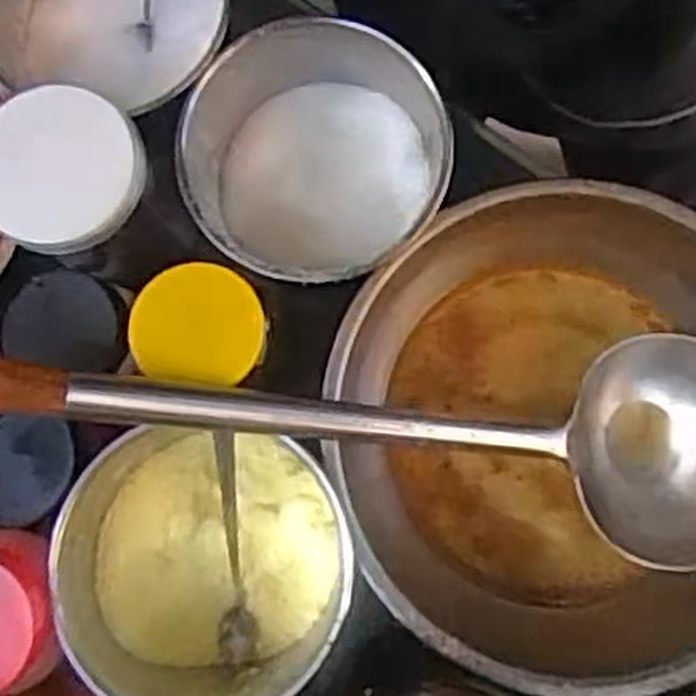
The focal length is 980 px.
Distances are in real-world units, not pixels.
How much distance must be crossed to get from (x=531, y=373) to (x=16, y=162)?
34.9 cm

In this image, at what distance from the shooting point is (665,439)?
24.04 inches

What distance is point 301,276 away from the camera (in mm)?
547

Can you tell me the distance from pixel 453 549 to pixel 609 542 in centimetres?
9.3

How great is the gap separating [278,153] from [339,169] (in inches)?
1.72

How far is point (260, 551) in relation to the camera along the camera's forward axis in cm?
61.1

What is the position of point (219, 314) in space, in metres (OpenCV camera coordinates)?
(-0.069, -0.019, 0.531)

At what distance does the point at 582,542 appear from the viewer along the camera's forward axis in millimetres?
610

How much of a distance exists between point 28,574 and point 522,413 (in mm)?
313

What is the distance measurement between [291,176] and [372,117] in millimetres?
66

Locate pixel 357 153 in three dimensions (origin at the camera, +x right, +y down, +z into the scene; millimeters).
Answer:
(6, -128, 628)

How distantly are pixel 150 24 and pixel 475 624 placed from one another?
0.426 meters

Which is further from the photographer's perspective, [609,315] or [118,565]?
[609,315]

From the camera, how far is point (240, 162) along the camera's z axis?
2.099ft

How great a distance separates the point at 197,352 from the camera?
1.735 ft

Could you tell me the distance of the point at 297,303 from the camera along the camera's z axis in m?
0.653

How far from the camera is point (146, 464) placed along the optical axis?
1.958 feet

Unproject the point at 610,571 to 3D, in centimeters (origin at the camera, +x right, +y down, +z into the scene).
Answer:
(15.6, 12.9, 60.1)

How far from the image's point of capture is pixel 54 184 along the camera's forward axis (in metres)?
0.493
